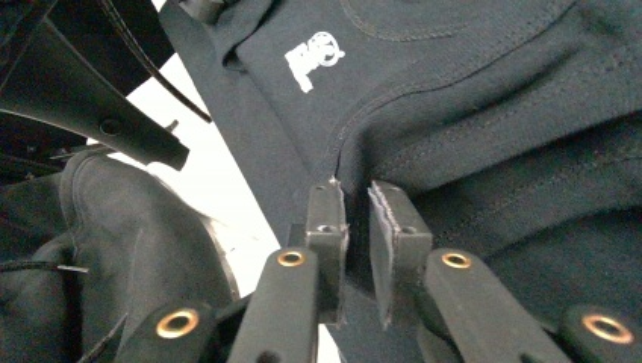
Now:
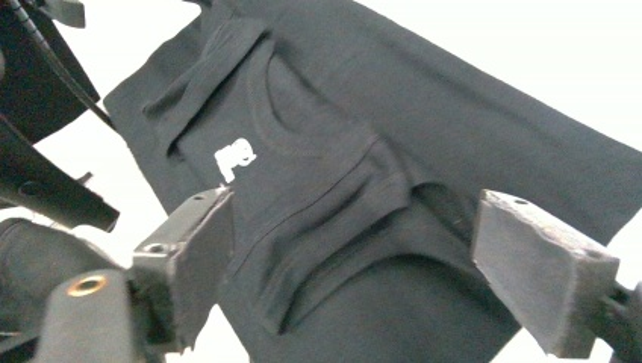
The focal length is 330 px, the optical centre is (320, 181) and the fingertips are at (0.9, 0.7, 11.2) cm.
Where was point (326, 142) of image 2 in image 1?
[469, 8]
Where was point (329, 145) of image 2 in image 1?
[474, 12]
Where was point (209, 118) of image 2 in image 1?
[281, 10]
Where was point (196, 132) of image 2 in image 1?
[261, 31]
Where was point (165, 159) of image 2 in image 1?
[225, 73]
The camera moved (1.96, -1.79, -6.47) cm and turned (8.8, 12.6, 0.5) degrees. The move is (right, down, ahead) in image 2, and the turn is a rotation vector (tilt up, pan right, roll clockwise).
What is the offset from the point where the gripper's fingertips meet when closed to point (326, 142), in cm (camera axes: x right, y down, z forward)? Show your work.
Match in image 1: (469, 8)
Lens distortion: small
Without the rotation = (469, 8) rotated by (-8.8, -12.6, -0.5) degrees = (381, 76)
Shift in y = 76 - 142 = -66 px
Pixels from centre = 76 - 181 = -105 px
Depth = (focal length · move down - pixels from centre · move ahead) / shift = (330 · (-1.79) - (-105) · (-6.47)) / (-66) = (-590.7 - 679.35) / (-66) = -1270.05 / (-66) = 19.2 cm
Right of the camera = (x - centre x) · depth / focal length = (326 - 320) · 19.2 / 330 = 0.3 cm
Down from the camera = (y - centre y) · depth / focal length = (142 - 181) · 19.2 / 330 = -2.3 cm
Offset = (right, down, depth) - fingertips = (0.3, -2.3, 19.2) - (0.9, 0.7, 11.2) = (-0.6, -3.0, 8.0) cm
Is that point where the fingertips would close? no
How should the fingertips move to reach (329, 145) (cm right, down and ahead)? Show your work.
Match in image 1: (474, 12)
Lens distortion: small
Without the rotation = (474, 12) rotated by (-8.8, -12.6, -0.5) degrees = (385, 80)
Shift in y = 80 - 145 = -65 px
Pixels from centre = 80 - 181 = -101 px
Depth = (focal length · move down - pixels from centre · move ahead) / shift = (330 · (-1.79) - (-101) · (-6.47)) / (-65) = (-590.7 - 653.47) / (-65) = -1244.17 / (-65) = 19.1 cm
Right of the camera = (x - centre x) · depth / focal length = (329 - 320) · 19.1 / 330 = 0.5 cm
Down from the camera = (y - centre y) · depth / focal length = (145 - 181) · 19.1 / 330 = -2.1 cm
Offset = (right, down, depth) - fingertips = (0.5, -2.1, 19.1) - (0.9, 0.7, 11.2) = (-0.4, -2.8, 7.9) cm
Is that point where the fingertips would close? no
